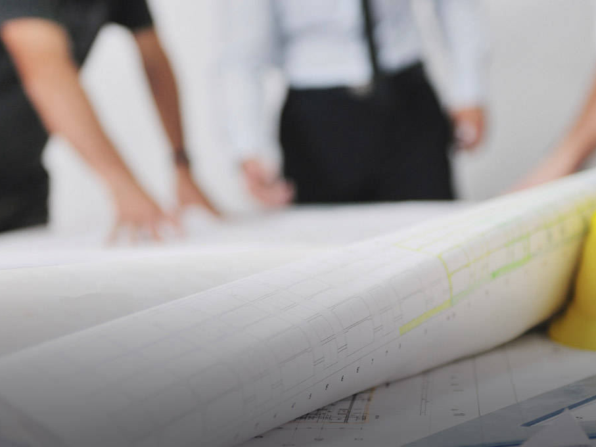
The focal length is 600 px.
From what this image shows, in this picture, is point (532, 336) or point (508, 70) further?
point (508, 70)

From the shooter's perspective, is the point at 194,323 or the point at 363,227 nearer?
the point at 194,323

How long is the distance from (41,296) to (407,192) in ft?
4.06

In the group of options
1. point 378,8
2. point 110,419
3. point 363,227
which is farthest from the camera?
point 378,8

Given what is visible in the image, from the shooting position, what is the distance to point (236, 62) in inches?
68.3

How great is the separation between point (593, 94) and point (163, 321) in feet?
4.13

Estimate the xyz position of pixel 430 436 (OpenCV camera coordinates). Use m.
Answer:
(0.11, 0.18, 0.50)

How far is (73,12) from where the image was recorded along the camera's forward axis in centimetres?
152

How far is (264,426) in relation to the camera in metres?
0.53

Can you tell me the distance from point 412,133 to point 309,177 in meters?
0.35

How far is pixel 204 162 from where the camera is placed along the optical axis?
5.94ft

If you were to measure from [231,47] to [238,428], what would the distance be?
4.68ft

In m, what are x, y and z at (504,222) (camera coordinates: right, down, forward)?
(0.26, 0.00, 0.73)

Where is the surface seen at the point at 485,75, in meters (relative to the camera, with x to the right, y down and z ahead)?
(0.49, -0.38, 1.52)

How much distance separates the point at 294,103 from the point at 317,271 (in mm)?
1185

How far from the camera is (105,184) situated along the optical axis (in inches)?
61.7

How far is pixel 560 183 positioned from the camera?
0.92 meters

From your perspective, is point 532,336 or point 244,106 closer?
point 532,336

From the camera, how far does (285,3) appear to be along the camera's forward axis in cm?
171

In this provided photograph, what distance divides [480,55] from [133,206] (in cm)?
95

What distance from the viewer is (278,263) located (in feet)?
2.62

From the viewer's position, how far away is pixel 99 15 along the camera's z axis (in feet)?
5.20

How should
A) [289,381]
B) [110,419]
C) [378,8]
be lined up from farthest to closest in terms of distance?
[378,8] → [289,381] → [110,419]
